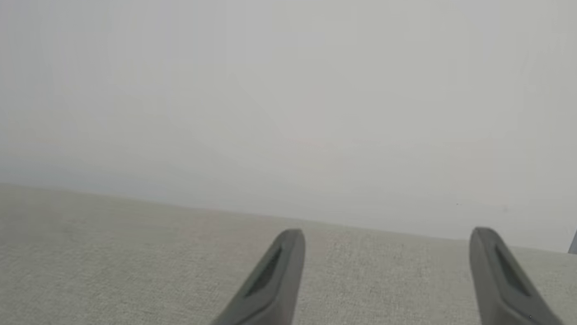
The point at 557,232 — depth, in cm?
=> About 50.4 centimetres from the camera.
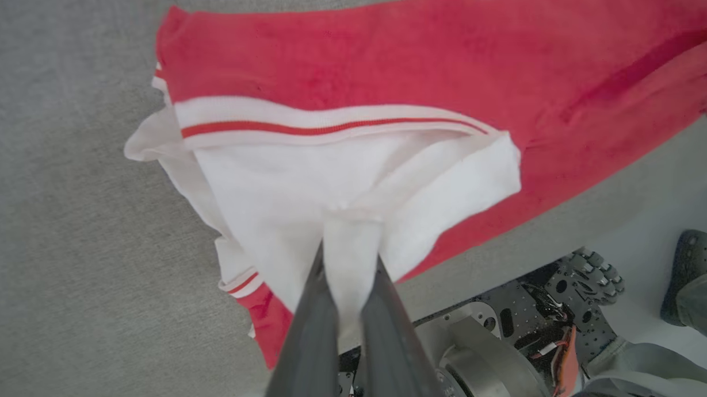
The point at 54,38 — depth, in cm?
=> About 12.3 centimetres from the camera.
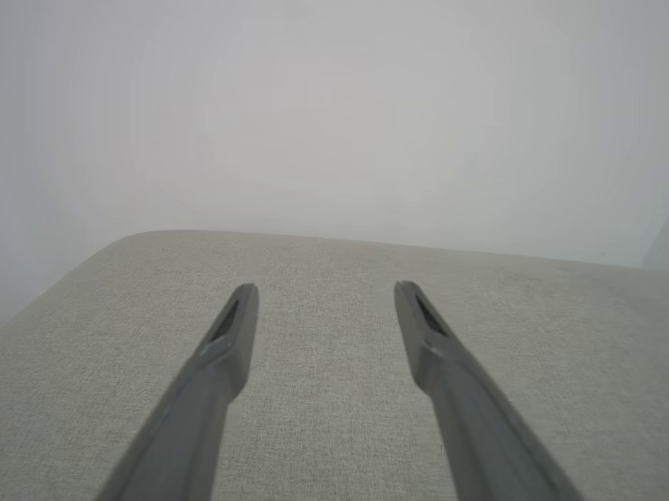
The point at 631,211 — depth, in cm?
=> About 69.3 centimetres from the camera.
